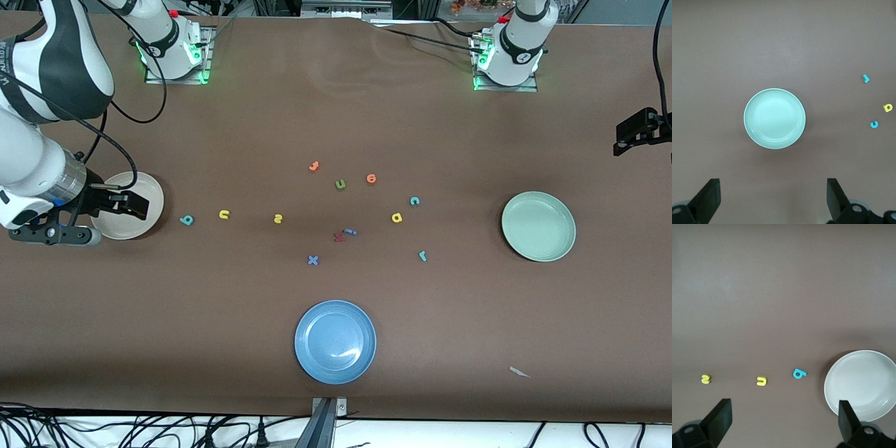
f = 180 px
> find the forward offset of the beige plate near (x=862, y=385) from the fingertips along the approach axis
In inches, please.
12.0in
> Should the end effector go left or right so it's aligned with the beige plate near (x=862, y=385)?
Right
